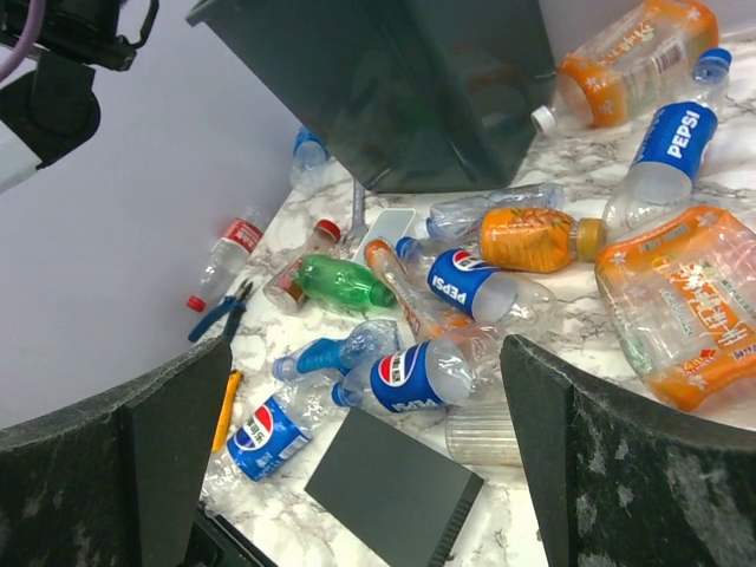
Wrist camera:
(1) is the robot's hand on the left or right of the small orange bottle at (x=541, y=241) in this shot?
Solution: Left
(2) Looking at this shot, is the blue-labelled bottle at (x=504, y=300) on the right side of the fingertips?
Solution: Yes
